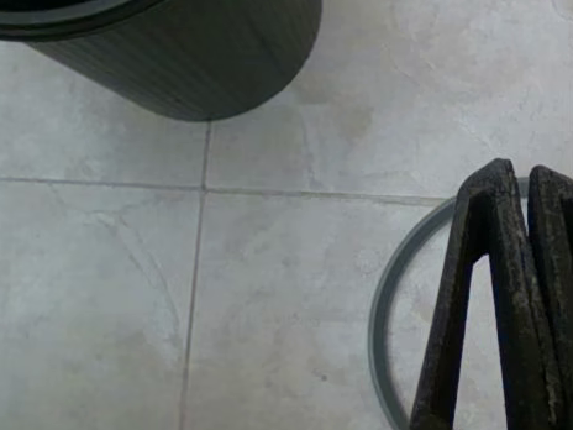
Question: i need the depth for the spot at pixel (555, 148)
Report lengths in mm. Answer in JSON.
Answer: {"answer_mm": 619}

Question: In this picture, how far from the camera is the spot at pixel (226, 106), in mm? Answer in JSON.
Answer: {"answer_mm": 647}

Question: I'd like the distance from the camera to the spot at pixel (133, 227). Report lengths in mm. Answer in JSON.
Answer: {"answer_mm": 687}

Question: What's the as-the-crow-flies distance from the spot at pixel (133, 227) to the spot at pixel (58, 75), in mm? Answer in JSON.
Answer: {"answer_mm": 151}

Question: What is the depth value of the spot at pixel (246, 19), in mm? Answer in JSON.
Answer: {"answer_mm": 509}

Question: Tell me: the spot at pixel (58, 75) or the spot at pixel (178, 71), which is nearer the camera? Answer in JSON.
Answer: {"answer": "spot at pixel (178, 71)"}

Question: How far into the scene is the spot at pixel (209, 319), counting from the camera, in mm? Answer in JSON.
Answer: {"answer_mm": 661}

